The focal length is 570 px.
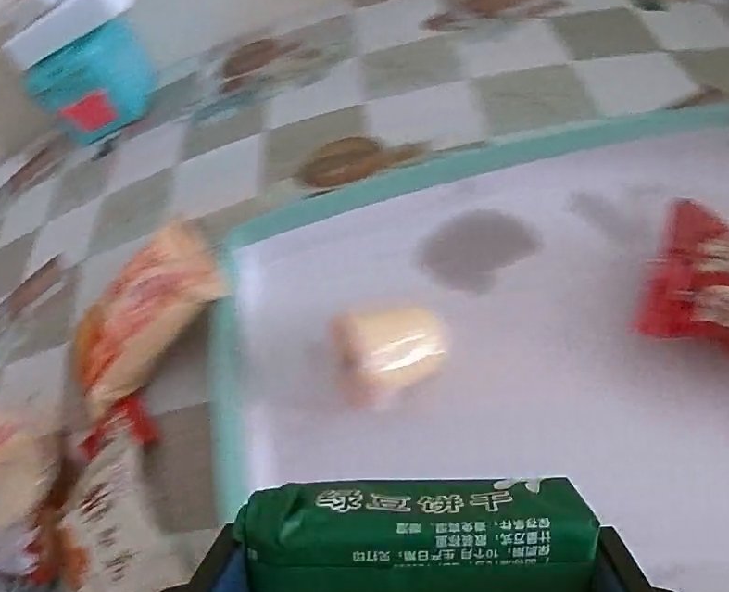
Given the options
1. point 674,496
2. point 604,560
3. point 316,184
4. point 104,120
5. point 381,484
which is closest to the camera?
point 604,560

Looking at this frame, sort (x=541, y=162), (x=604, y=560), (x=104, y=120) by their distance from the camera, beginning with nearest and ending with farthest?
(x=604, y=560) → (x=541, y=162) → (x=104, y=120)

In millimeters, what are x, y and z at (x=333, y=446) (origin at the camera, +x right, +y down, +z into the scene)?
(-13, 62, 229)

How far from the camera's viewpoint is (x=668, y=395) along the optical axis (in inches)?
7.82

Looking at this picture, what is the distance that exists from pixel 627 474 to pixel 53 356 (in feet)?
1.057

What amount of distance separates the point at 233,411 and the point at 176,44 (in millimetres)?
375

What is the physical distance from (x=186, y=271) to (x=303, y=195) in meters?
0.089

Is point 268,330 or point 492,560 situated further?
point 268,330

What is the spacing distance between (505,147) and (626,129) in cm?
6.1

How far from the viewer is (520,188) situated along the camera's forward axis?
10.60 inches

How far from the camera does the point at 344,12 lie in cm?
42.3

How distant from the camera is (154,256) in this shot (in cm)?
26.3

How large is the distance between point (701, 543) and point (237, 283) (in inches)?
9.09

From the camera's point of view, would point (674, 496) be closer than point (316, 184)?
Yes

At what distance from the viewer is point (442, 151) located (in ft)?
1.004

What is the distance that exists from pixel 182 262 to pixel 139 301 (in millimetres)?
27

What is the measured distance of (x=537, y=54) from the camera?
0.335 metres

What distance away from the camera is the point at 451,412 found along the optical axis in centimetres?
22.2

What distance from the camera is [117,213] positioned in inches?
14.57

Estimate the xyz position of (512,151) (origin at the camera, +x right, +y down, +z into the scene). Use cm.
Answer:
(6.8, -7.0, 25.7)

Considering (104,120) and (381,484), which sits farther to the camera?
(104,120)

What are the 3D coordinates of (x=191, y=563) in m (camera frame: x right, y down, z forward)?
(-0.078, 0.114, 0.221)

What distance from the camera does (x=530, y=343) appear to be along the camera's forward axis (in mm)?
229
